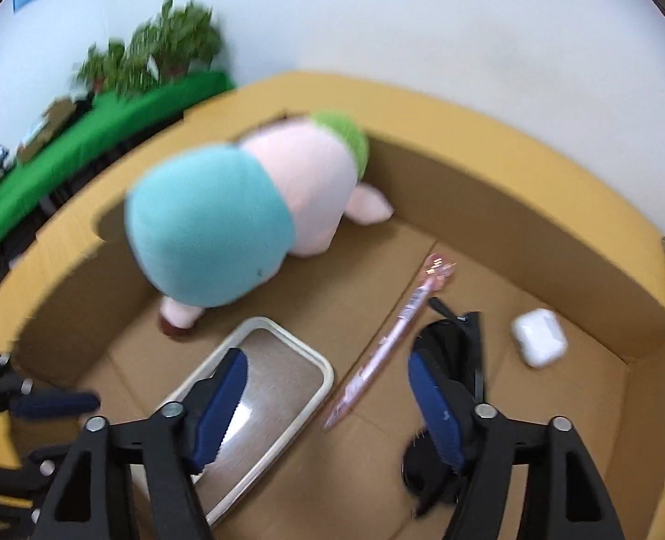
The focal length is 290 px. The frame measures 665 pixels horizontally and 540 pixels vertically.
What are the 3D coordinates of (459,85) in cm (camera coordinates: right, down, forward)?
(28.2, -41.1, 48.8)

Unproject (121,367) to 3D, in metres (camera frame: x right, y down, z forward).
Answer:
(-0.167, 0.077, 0.170)

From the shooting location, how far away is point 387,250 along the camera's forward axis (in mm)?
238

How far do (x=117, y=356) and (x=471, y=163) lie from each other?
47.0 cm

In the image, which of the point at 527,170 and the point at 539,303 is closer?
the point at 539,303

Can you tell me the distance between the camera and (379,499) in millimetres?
127

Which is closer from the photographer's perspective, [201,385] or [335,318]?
[201,385]

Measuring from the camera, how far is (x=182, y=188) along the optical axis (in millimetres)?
134

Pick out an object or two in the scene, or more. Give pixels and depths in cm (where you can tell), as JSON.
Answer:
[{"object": "clear phone case", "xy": [262, 402]}, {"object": "cardboard box", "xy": [540, 216], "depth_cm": 16.3}, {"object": "pink pen", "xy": [391, 337], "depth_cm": 19.2}, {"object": "white earbud case", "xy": [537, 335], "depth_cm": 16.7}, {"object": "green cloth", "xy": [77, 142]}]

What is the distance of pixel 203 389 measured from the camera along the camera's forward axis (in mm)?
84

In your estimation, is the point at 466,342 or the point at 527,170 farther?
the point at 527,170

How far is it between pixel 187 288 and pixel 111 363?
115mm

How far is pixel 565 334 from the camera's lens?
185 mm

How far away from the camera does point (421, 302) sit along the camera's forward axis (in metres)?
0.208

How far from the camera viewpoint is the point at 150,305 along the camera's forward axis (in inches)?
8.02

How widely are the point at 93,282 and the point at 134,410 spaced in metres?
0.102

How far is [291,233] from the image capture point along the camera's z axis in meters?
0.189

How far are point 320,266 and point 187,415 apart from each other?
16.8cm
